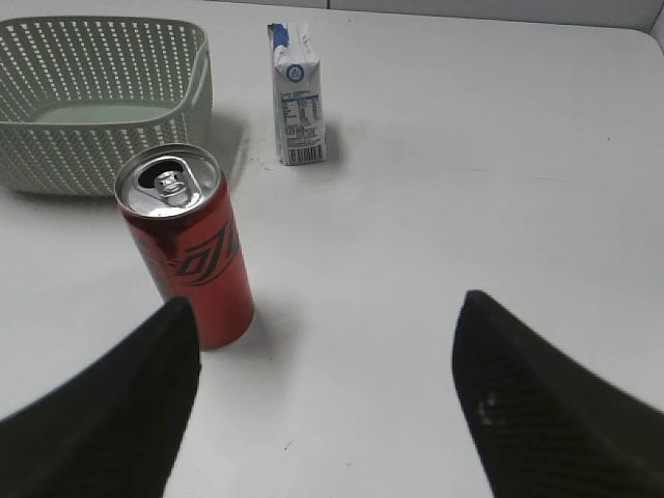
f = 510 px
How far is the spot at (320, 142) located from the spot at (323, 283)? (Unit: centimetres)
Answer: 14.6
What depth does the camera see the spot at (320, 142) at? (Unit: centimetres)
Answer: 47.3
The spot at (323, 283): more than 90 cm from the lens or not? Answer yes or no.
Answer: no
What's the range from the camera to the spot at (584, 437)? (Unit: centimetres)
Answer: 6.8
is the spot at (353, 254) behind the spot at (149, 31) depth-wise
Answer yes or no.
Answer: no
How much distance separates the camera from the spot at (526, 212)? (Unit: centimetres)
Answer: 44.5
